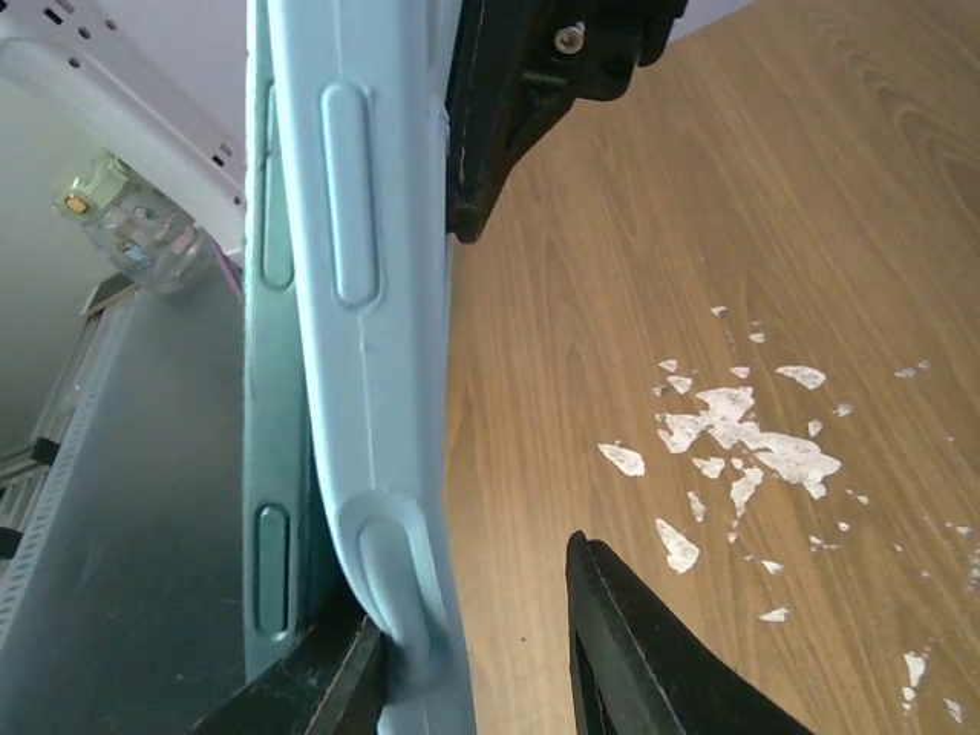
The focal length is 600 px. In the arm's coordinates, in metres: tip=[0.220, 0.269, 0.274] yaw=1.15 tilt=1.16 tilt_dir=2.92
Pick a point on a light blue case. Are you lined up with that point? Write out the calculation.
Light blue case: pixel (359, 68)
Spot straight below the gripper: (495, 575)
Gap right in the picture ≈ 0.021 m (measured in the arm's xy plane; from this camera angle, the point appears left of the landing spot)
Gap up in the picture ≈ 0.014 m
Picture right, in the arm's axes = (cos(yaw), sin(yaw)) = (cos(1.15), sin(1.15)) = (0.408, 0.913)
Picture up, in the arm's axes = (-sin(yaw), cos(yaw)) = (-0.913, 0.408)
Move = gap right × picture right + gap up × picture up = 0.021 × (0.408, 0.913) + 0.014 × (-0.913, 0.408) = (-0.004, 0.025) m
Goal = tip + move = (0.220, 0.269) + (-0.004, 0.025) = (0.216, 0.294) m
Length of the move = √((-0.004)² + 0.025²) = 0.025 m
Lined up (within 0.02 m)? 0.025 ≥ 0.02, so no
